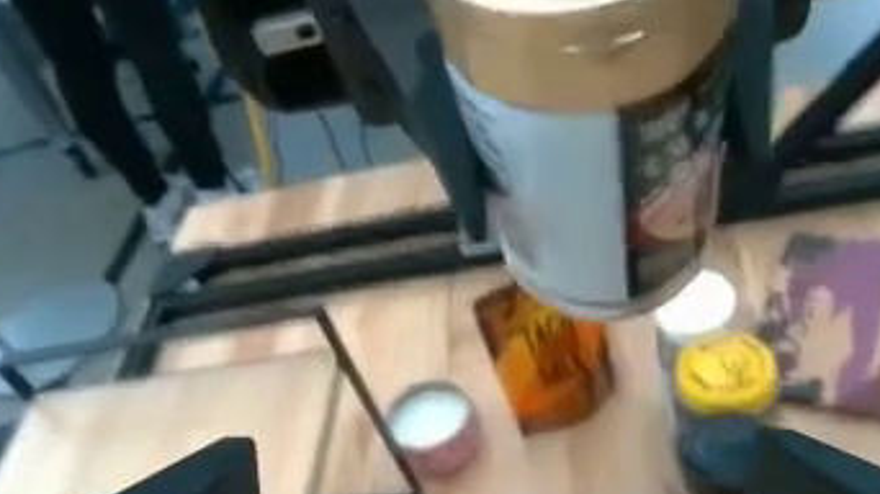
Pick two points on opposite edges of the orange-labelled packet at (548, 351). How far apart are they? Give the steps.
Real size ≈ 7.5 cm
Endpoints: (495, 371), (604, 332)
Size in the image = sqrt((604 - 495)^2 + (371 - 332)^2) = 116 px
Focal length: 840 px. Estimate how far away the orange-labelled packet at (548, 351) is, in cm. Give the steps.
Depth = focal length * real size / size in the image = 840 * 7.5 / 116 = 54.3 cm
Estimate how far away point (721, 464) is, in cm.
38.3
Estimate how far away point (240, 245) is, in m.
0.795
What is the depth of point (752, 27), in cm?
18.0
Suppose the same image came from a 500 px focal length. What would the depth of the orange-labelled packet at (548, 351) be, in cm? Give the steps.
Depth = focal length * real size / size in the image = 500 * 7.5 / 116 = 32.3 cm
